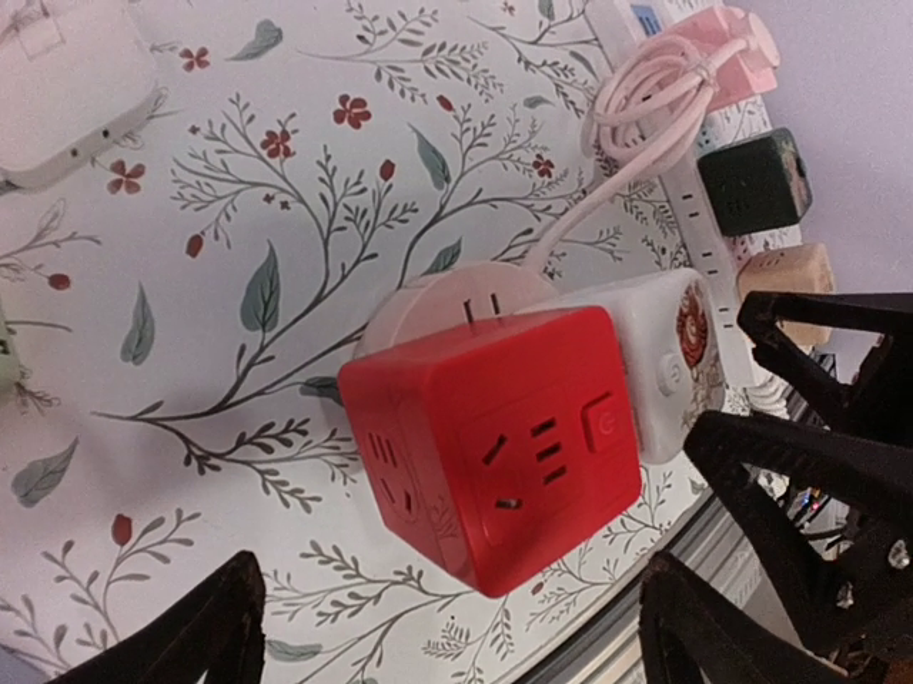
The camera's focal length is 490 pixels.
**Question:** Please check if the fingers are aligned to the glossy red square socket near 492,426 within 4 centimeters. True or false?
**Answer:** True

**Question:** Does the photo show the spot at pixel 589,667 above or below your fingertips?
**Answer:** Below

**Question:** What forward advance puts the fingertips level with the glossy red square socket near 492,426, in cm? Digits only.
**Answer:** 2.4

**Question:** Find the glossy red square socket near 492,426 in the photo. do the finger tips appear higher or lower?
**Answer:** Lower

